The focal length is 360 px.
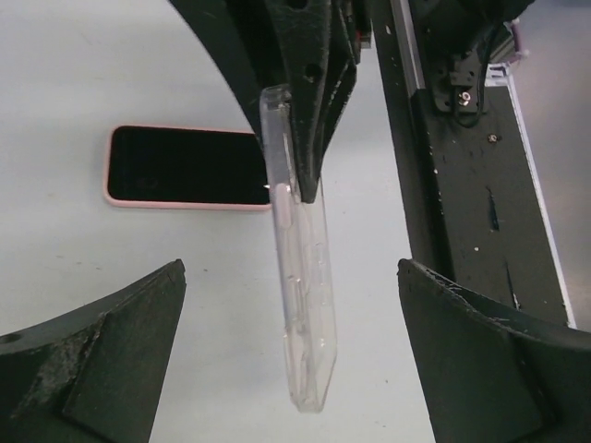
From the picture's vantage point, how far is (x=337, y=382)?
31.3 centimetres

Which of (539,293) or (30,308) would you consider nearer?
(30,308)

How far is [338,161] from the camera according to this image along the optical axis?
36.4 centimetres

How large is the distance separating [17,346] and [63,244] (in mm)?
270

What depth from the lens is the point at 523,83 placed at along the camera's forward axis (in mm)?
438

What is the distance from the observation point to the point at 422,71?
40.8cm

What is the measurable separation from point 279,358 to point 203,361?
63mm

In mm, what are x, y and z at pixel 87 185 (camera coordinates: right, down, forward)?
(-184, -34, 312)

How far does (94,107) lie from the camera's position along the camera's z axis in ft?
1.08

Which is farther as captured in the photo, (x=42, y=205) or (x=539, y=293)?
(x=539, y=293)

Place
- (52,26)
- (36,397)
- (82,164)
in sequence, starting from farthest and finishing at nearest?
(52,26) > (82,164) > (36,397)

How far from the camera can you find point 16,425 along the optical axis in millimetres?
61

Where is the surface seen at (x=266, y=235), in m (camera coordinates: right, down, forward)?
(-0.030, 0.010, 0.332)

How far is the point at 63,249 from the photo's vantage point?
0.973 feet

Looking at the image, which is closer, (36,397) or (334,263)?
(36,397)

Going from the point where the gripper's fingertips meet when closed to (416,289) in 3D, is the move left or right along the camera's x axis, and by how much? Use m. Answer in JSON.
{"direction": "right", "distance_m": 0.044}

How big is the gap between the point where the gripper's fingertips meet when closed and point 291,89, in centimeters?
7.7

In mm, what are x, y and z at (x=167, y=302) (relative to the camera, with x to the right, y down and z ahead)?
(-45, 27, 124)

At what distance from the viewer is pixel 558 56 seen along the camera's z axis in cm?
46.0

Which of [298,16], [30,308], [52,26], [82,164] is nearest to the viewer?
[298,16]

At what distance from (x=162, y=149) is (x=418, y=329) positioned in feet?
0.91

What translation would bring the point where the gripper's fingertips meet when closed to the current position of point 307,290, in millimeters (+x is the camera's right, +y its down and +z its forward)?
(6, 12, 14)

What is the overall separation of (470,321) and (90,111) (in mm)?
358

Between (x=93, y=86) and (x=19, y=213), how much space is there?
0.13 meters

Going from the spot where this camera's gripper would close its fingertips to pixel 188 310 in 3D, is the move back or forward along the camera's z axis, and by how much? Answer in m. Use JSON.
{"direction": "forward", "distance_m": 0.154}

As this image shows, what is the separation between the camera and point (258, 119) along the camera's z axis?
172mm

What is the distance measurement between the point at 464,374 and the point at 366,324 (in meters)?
0.24
